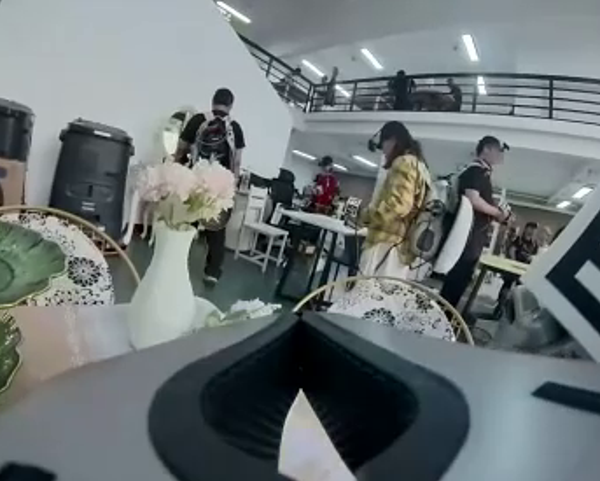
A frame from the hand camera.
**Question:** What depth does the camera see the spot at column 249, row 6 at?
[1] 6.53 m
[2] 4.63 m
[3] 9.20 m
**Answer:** 2

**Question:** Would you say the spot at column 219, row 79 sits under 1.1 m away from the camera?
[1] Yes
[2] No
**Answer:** 2

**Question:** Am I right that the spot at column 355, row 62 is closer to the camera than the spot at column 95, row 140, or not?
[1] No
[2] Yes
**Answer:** 1

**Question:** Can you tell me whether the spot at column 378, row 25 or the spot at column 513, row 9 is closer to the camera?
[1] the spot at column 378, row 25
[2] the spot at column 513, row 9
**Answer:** 2

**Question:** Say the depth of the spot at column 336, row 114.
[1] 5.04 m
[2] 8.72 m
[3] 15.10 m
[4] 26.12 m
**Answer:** 1

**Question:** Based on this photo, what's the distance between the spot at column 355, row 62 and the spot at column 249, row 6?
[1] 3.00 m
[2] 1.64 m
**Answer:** 1

